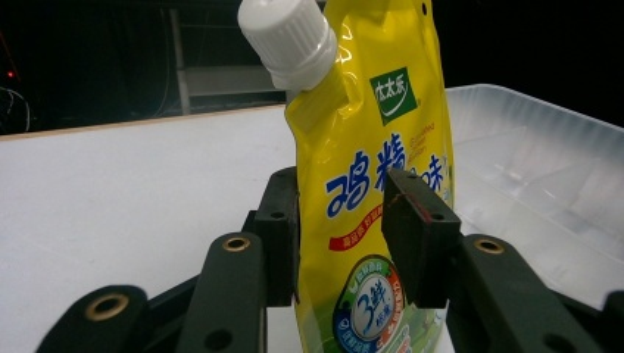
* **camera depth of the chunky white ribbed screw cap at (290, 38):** 3.0 inches
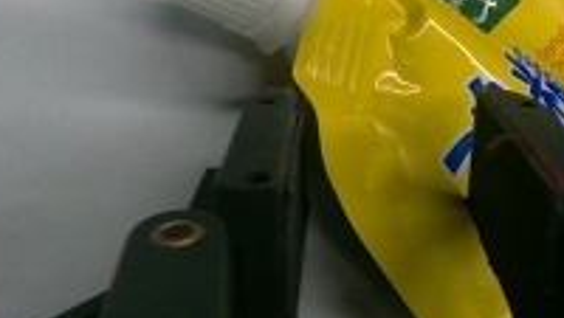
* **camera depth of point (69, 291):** 3.6 inches
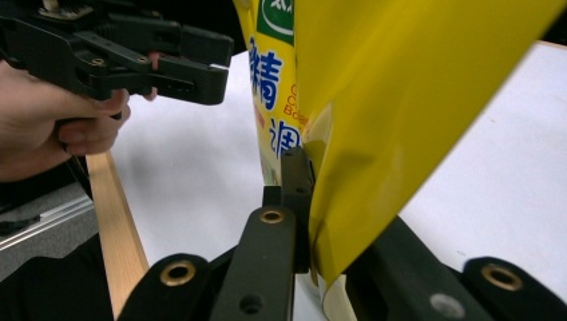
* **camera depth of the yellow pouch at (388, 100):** 2.1 inches
